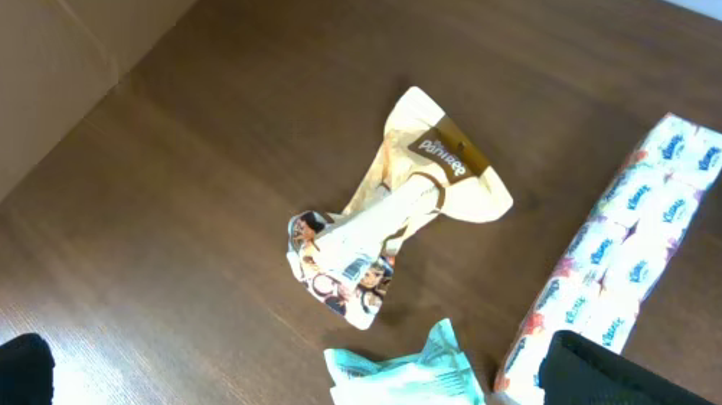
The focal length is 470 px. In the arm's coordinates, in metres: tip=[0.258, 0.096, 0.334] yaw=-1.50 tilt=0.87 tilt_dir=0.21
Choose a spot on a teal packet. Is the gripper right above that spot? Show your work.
Teal packet: pixel (382, 389)
Spot straight below the gripper: (372, 387)
Error right in the image ~ 0.008 m
Error up in the image ~ -0.002 m
Image right, in the arm's axes = (cos(yaw), sin(yaw)) = (cos(-1.50), sin(-1.50)) = (0.071, -0.997)
Image up, in the arm's axes = (-sin(yaw), cos(yaw)) = (0.997, 0.071)
Move = error right * image right + error up * image up = 0.008 * (0.071, -0.997) + (-0.002) * (0.997, 0.071) = (-0.001, -0.008) m
Target = tip + move = (0.258, 0.096) + (-0.001, -0.008) = (0.257, 0.088) m
Length of the move = sqrt((-0.001)**2 + (-0.008)**2) = 0.008 m
Lined up (within 0.02 m)? 0.008 < 0.02, so yes
